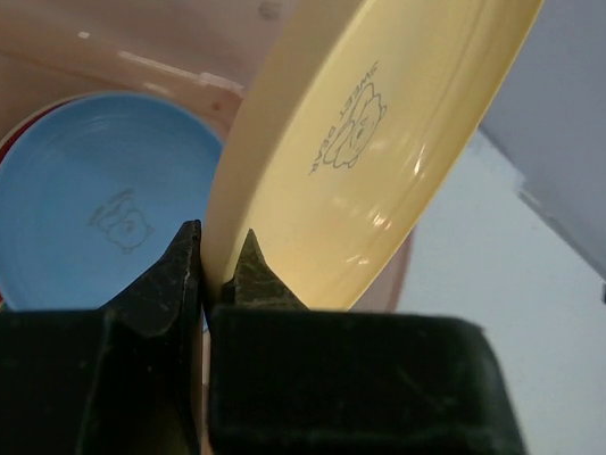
From the wrist camera view, is the yellow plate near (376, 84) on the gripper's left side?
[A] Yes
[B] No
Answer:
[B]
In gripper-forward terms, how far away is the light blue plate near (96, 188) from the tips?
[A] 3 inches
[B] 5 inches
Answer:
[B]
lateral delta fingertips to the light blue plate near (96, 188)
[A] 4 inches right
[B] 4 inches left
Answer:
[B]
